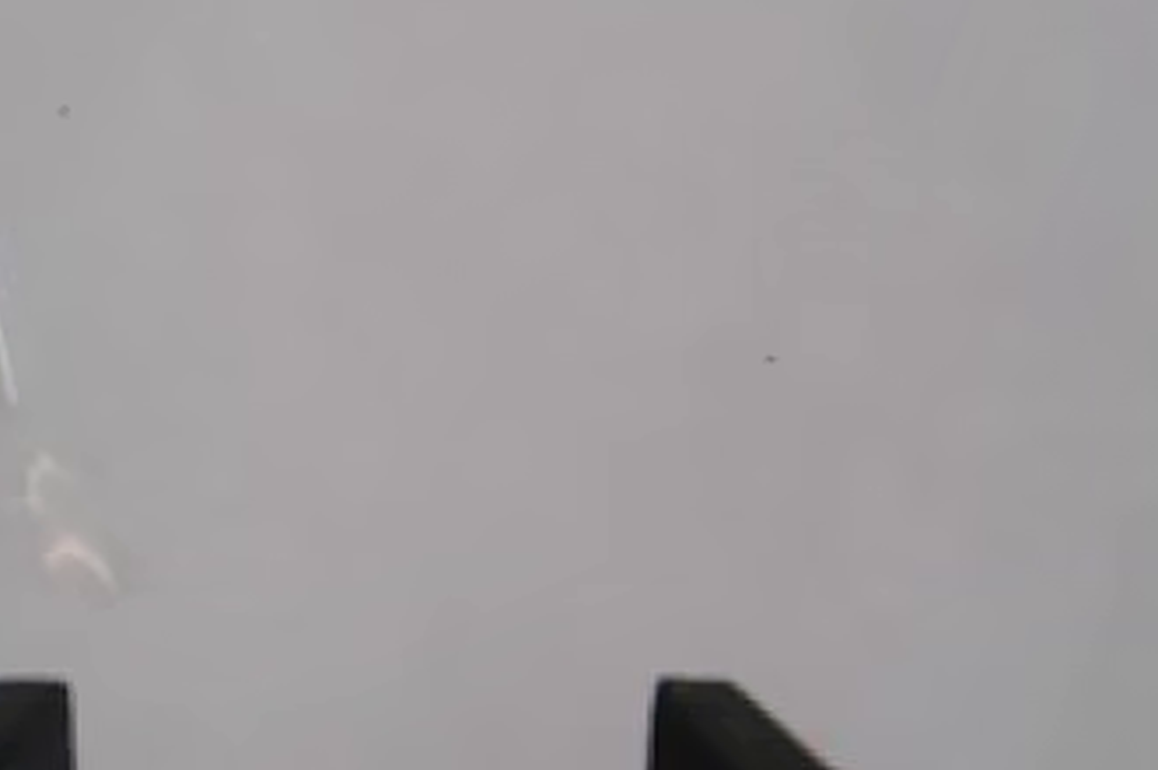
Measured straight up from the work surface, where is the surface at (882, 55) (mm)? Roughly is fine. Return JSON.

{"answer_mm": 0}

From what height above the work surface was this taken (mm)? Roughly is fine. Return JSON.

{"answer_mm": 300}

